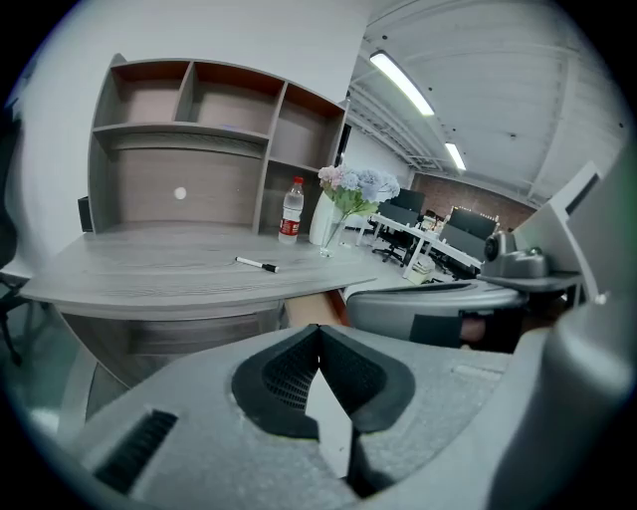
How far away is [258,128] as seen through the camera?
18.06 inches

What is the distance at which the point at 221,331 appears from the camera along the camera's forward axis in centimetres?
57.2

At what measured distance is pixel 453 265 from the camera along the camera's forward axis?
206.1 cm

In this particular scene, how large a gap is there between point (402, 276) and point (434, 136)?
3.33 metres

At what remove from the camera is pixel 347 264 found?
495 mm

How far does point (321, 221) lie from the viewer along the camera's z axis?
0.55m

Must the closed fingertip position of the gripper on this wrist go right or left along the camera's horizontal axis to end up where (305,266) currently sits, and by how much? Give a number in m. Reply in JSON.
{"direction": "left", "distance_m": 0.047}

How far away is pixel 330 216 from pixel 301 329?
422mm

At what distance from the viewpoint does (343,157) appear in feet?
11.33

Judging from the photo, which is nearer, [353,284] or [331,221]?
[353,284]

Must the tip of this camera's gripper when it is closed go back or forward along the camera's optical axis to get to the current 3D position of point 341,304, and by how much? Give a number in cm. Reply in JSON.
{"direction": "forward", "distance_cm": 34.4}

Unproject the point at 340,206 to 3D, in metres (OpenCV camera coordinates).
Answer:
(0.061, -0.130, 0.409)

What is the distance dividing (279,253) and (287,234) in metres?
0.09

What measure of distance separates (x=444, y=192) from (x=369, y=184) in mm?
5780

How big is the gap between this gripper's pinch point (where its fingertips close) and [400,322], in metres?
0.05

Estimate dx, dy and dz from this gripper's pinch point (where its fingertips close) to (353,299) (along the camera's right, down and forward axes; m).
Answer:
(0.020, -0.016, 0.006)

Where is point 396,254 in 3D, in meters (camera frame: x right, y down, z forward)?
(1.615, 0.033, 2.925)

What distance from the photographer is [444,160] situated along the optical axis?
3261mm

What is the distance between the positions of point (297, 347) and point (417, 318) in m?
0.07

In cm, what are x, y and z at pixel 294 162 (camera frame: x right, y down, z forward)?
(-8.7, -31.6, 47.6)

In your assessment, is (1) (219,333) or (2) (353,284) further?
(1) (219,333)

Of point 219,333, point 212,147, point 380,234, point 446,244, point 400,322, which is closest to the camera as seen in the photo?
point 400,322

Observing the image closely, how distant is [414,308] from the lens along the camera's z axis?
7.7cm

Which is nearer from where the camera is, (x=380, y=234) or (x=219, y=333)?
(x=219, y=333)

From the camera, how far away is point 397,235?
111.75 inches

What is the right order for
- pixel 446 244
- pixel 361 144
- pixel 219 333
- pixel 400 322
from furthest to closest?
pixel 361 144
pixel 446 244
pixel 219 333
pixel 400 322

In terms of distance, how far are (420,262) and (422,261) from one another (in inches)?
1.95
